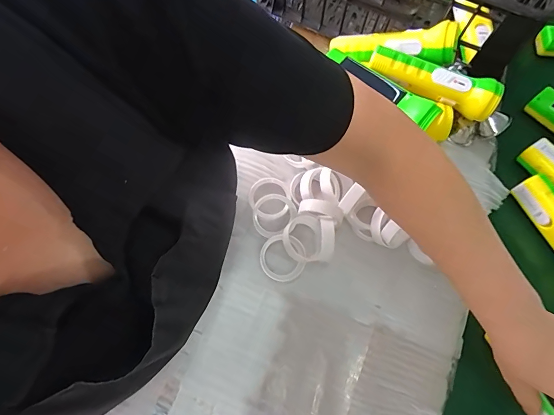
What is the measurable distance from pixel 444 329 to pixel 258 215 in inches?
9.77

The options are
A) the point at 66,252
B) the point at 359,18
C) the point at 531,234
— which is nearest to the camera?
the point at 66,252

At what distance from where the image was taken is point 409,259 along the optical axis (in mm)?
411

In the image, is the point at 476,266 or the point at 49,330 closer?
the point at 49,330

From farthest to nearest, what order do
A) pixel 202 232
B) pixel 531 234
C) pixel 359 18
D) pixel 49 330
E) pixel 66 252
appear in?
pixel 359 18, pixel 531 234, pixel 202 232, pixel 66 252, pixel 49 330

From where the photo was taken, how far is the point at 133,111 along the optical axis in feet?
0.614

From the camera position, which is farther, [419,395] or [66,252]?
[419,395]

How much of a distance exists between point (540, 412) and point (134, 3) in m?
0.479

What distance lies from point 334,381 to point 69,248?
0.966 ft

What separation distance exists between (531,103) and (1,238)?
23.78 inches

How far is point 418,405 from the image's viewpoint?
35.8cm

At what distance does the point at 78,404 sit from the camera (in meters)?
0.235

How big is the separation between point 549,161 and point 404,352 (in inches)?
12.14

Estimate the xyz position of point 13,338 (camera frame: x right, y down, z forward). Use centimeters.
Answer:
(-13.1, 6.5, 17.0)

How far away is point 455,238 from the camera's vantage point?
287mm

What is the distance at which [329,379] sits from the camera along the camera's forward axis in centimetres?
36.8

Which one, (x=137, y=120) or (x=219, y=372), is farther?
(x=219, y=372)

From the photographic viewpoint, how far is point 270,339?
1.262 feet

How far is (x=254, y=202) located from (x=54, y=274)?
0.797 feet

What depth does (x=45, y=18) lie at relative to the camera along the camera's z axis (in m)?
0.150

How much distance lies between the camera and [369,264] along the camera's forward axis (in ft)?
1.355

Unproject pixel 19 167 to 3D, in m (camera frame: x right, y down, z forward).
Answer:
(-0.126, -0.019, 0.168)

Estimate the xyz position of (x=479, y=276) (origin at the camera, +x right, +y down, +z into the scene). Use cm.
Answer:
(17.3, 5.9, 29.2)
